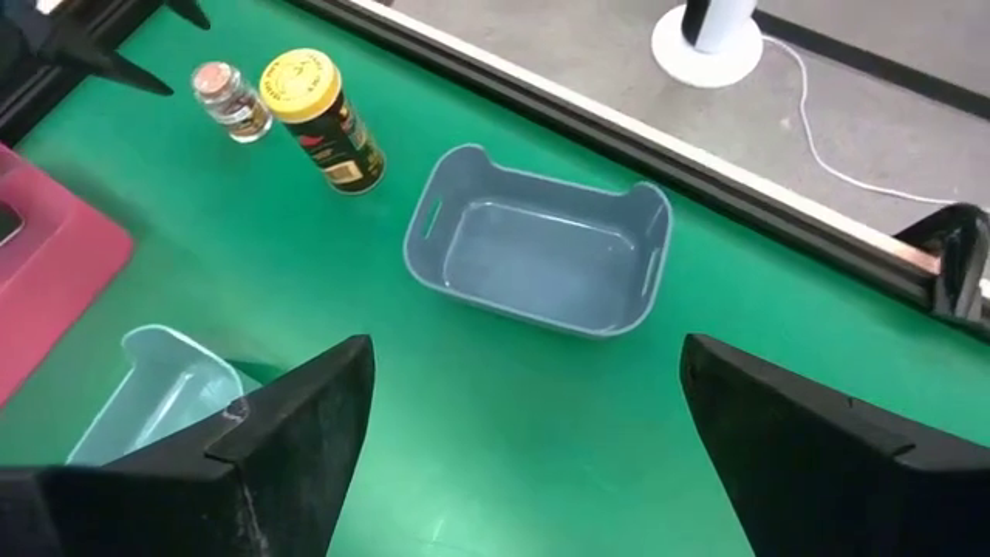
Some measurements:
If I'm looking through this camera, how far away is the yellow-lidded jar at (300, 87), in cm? 31.0 cm
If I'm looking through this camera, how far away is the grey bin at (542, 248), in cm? 36.7 cm
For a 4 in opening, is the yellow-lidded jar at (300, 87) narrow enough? yes
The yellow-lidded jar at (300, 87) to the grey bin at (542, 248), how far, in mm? 192 mm
